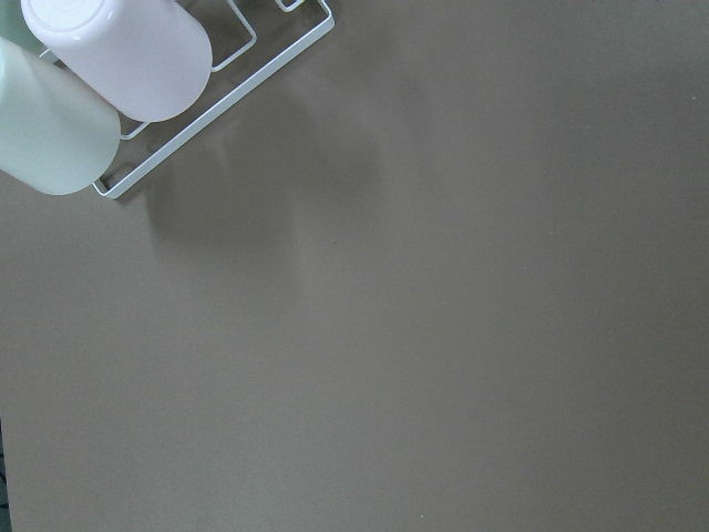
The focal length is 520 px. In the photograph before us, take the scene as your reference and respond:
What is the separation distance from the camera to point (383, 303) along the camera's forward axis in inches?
14.98

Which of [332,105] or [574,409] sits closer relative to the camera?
[574,409]

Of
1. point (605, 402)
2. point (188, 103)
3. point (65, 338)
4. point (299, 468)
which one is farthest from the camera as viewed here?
point (65, 338)

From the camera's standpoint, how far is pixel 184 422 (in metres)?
0.396

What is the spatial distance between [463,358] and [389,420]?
0.070 meters

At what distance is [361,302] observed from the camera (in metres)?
0.383

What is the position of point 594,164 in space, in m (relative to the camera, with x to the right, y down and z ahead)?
(0.170, -0.074, 0.366)

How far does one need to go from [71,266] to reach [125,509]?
196mm

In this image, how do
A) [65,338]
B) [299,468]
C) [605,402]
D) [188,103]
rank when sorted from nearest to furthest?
[188,103] < [605,402] < [299,468] < [65,338]

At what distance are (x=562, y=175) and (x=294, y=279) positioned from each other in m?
0.209

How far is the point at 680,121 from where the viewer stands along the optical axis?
35.9 cm

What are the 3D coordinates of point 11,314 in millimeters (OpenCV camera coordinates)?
(-282, 37, 422)

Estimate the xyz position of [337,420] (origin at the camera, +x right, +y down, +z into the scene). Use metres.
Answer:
(-0.013, 0.112, 0.380)

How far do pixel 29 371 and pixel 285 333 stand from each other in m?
0.216

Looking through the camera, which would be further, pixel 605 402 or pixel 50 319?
pixel 50 319

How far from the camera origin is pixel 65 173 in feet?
1.004

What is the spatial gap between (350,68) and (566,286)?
0.746 ft

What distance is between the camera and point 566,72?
37.2 centimetres

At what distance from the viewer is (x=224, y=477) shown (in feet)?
1.278

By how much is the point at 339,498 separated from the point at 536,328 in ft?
0.618

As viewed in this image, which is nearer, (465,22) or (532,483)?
(532,483)

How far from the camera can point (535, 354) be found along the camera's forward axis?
1.193 ft

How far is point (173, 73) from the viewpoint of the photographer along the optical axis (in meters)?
0.295
